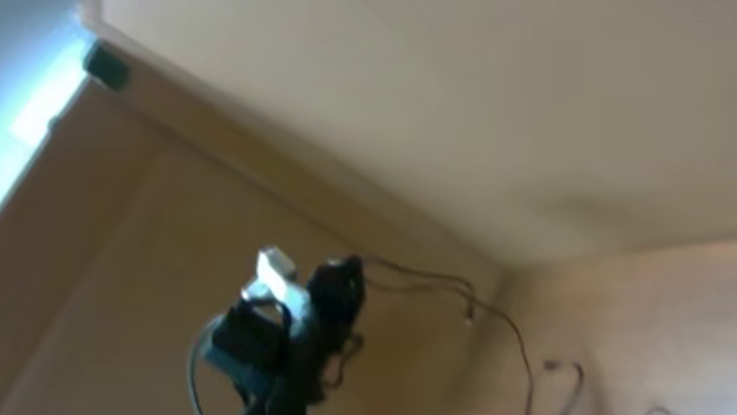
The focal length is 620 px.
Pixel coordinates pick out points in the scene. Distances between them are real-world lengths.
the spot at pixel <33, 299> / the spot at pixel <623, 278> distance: 822 mm
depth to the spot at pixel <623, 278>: 814 mm
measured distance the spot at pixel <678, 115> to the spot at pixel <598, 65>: 89 mm
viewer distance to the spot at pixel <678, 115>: 545 mm
